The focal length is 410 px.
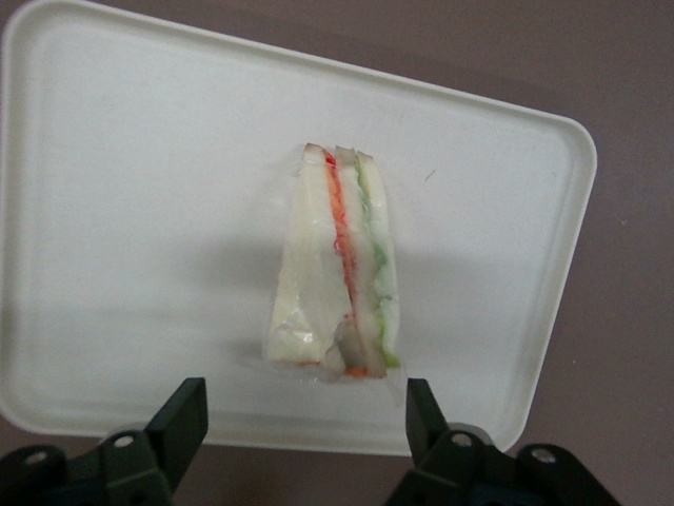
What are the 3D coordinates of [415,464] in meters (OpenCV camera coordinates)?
(0.025, 0.067, 0.132)

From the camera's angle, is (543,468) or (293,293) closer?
(543,468)

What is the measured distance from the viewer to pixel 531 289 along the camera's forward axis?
312mm

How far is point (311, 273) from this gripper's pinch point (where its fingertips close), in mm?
71

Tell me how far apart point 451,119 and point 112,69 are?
21.5cm

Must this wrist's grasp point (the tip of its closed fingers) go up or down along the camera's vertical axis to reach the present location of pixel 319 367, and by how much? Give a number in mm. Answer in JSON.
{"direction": "down", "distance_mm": 27}

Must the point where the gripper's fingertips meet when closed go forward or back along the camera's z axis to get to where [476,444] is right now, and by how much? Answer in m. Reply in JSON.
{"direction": "back", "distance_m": 0.057}

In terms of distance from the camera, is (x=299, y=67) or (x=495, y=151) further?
(x=495, y=151)

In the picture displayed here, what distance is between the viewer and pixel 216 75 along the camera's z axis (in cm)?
25.0

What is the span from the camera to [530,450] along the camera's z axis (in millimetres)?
103

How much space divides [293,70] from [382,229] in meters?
0.119

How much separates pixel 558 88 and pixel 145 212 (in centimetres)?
29.4

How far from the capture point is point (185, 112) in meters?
0.252

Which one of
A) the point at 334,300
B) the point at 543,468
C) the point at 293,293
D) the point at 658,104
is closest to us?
the point at 543,468

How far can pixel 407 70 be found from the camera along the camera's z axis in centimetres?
26.9

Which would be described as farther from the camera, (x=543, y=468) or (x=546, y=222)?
(x=546, y=222)

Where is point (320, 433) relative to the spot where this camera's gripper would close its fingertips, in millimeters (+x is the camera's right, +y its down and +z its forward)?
(-2, 80, 145)

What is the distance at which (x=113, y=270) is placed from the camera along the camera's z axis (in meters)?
0.263

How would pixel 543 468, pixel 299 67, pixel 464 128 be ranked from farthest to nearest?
pixel 464 128 > pixel 299 67 > pixel 543 468

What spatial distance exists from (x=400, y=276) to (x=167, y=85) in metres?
0.195

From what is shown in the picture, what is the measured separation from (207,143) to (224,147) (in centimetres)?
1.0

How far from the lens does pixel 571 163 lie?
0.976 feet

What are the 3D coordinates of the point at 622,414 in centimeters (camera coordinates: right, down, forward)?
(24.5, 13.5, 35.1)

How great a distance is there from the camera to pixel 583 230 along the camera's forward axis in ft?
1.022

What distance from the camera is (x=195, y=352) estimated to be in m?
0.281

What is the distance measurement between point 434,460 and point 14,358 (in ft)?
0.934

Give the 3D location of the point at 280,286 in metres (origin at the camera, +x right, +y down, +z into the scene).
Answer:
(-0.036, 0.017, 0.249)
